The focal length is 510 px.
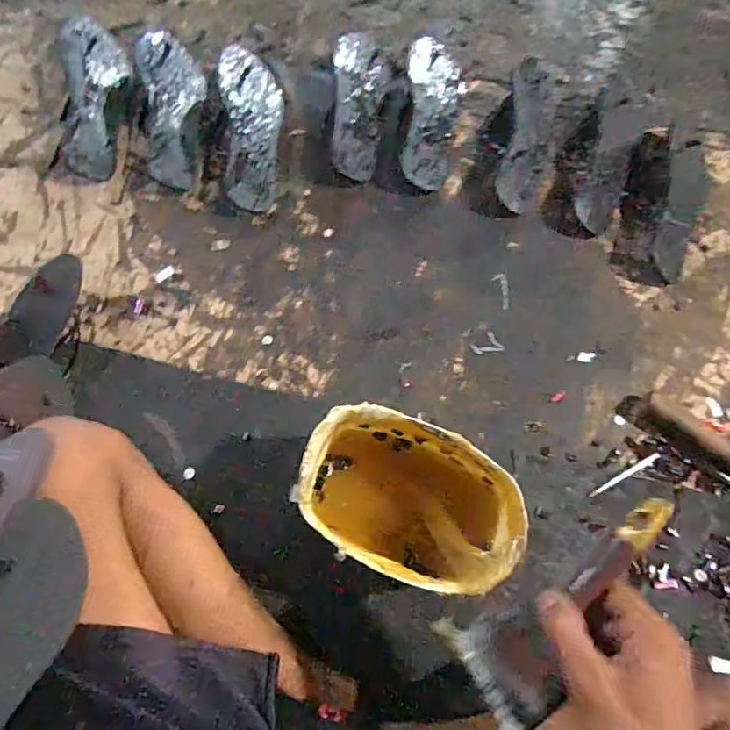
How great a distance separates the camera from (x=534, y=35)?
31.22 inches

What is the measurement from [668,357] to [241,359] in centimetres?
52.2

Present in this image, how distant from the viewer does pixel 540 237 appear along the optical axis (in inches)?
26.07

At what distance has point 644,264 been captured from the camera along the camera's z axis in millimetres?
657

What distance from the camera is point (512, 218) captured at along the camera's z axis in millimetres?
674

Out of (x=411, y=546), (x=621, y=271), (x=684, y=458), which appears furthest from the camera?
(x=621, y=271)

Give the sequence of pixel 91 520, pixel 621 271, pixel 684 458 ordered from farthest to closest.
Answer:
pixel 621 271 > pixel 684 458 > pixel 91 520

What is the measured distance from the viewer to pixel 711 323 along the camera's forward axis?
0.641m

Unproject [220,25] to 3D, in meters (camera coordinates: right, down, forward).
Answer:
(-0.229, -0.539, 0.808)

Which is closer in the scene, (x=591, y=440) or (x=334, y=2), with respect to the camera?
(x=591, y=440)

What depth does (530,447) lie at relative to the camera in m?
0.592

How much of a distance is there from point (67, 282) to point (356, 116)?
441mm

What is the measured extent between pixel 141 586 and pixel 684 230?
2.476 feet

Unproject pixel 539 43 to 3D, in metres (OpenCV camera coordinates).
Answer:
(0.268, -0.496, 0.785)

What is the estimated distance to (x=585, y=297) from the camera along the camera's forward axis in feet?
2.114

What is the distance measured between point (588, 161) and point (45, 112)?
758 mm

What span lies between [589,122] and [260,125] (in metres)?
0.465

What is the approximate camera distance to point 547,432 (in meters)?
0.598

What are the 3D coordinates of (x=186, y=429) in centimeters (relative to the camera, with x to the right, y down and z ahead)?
(-20.5, 7.4, 58.6)

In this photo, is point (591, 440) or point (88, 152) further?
point (88, 152)

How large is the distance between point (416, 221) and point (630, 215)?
0.283 m

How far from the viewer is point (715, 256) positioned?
25.93 inches

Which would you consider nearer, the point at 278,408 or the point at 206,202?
the point at 278,408
